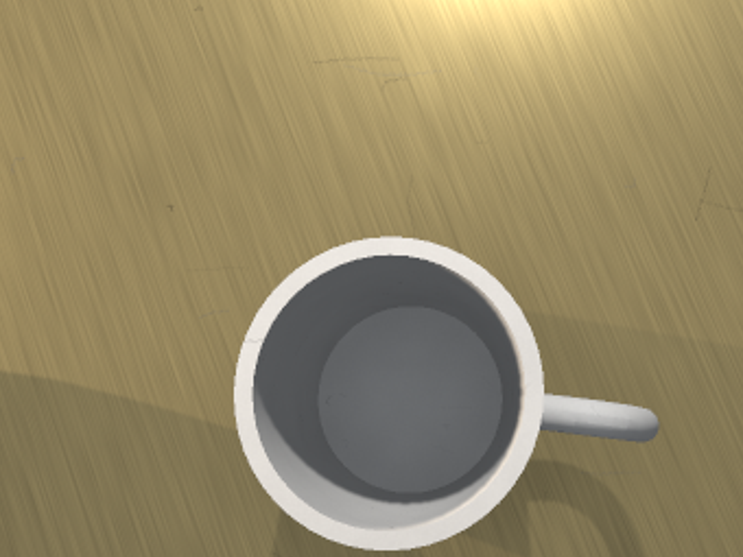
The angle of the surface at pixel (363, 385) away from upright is 90 deg.
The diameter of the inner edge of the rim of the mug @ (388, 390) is 7 cm.
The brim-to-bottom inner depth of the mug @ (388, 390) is 10 cm.
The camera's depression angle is 82 deg.
